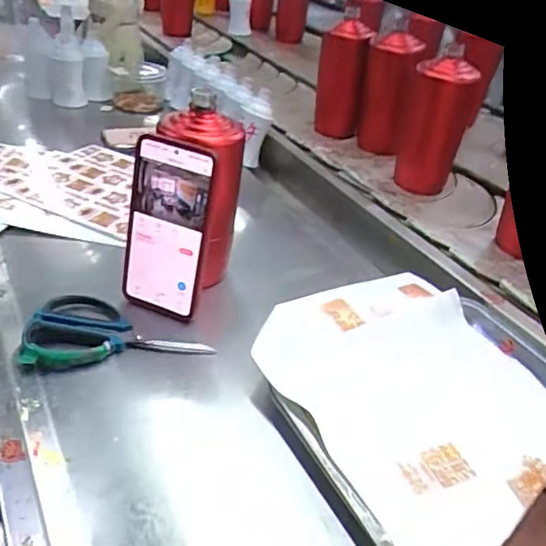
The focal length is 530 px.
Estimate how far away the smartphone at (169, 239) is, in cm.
50.5
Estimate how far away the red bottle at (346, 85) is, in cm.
91.8
